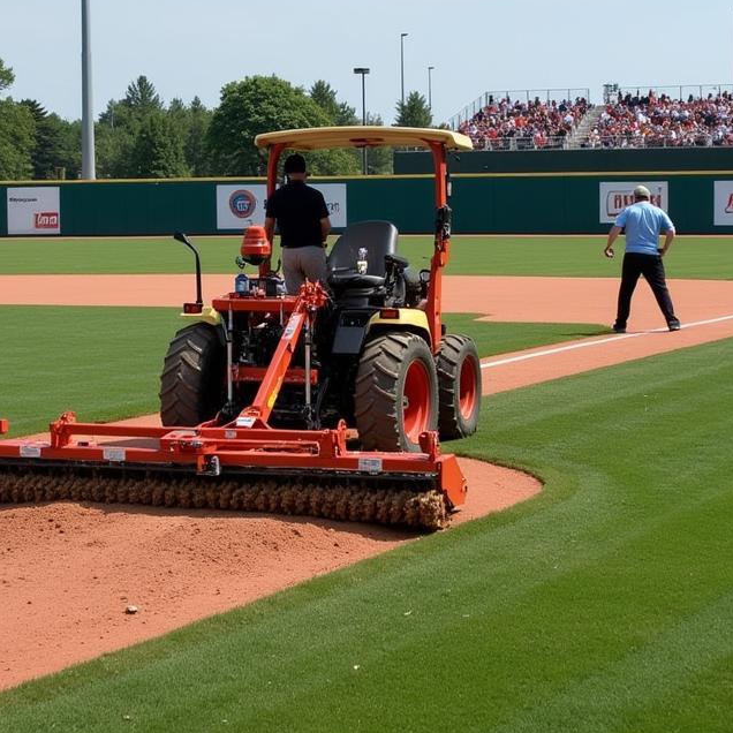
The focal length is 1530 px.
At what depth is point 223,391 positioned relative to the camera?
9.80 m

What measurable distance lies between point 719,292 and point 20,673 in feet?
73.9

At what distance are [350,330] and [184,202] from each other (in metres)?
46.8

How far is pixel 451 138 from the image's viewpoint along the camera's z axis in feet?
34.7

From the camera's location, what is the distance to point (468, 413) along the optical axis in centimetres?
1130

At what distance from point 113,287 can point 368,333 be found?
68.8 ft

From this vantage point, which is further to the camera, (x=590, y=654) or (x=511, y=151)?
(x=511, y=151)

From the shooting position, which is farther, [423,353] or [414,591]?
[423,353]

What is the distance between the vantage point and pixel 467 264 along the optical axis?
36.6 meters

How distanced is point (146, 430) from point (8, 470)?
87 centimetres

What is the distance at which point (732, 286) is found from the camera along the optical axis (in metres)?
28.4

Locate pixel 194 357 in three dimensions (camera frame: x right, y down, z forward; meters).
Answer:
(-1.08, -0.05, 9.57)

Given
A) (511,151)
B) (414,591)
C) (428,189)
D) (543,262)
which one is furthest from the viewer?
(511,151)

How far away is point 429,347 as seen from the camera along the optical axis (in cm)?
984

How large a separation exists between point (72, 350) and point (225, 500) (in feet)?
33.1

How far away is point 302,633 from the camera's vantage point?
6.15m

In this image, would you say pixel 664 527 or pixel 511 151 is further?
pixel 511 151

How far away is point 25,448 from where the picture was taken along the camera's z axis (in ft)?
28.6

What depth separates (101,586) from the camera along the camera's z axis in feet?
23.1

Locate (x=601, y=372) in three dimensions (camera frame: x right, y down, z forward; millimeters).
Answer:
(2286, 58, 15033)

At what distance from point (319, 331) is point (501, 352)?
8.08m

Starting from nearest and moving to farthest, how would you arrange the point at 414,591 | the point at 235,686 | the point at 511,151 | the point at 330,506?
the point at 235,686 → the point at 414,591 → the point at 330,506 → the point at 511,151

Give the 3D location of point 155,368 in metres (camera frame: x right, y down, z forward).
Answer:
(-2.25, 0.02, 16.13)
